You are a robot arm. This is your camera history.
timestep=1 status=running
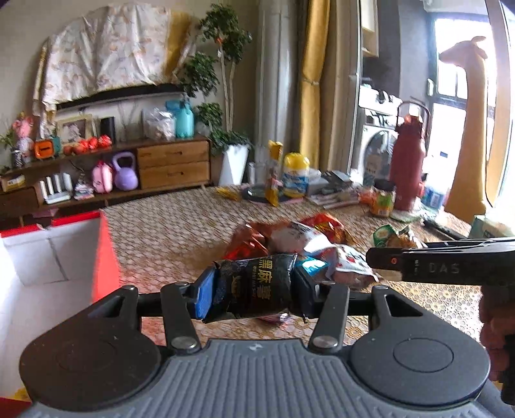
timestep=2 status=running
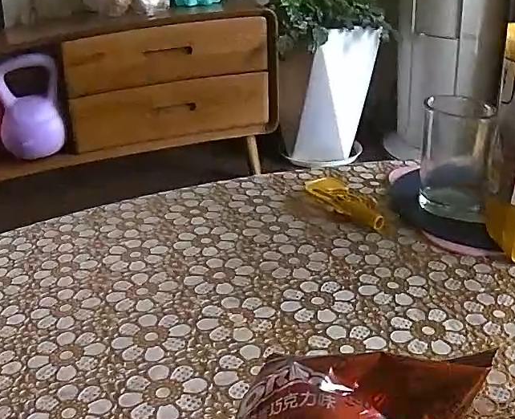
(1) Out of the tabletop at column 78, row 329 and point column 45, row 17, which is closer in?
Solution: the tabletop at column 78, row 329
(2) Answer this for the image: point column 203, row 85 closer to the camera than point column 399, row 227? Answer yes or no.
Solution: no
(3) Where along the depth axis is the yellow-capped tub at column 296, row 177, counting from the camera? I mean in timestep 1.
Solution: 23.0 inches
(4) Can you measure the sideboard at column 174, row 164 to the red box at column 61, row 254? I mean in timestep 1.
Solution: 52.9 inches
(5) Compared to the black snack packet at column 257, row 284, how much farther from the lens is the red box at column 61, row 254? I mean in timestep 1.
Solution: 5.7 inches
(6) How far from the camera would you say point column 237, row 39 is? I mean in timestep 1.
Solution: 53.9 inches
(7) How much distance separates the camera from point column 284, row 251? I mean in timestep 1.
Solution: 14.1 inches
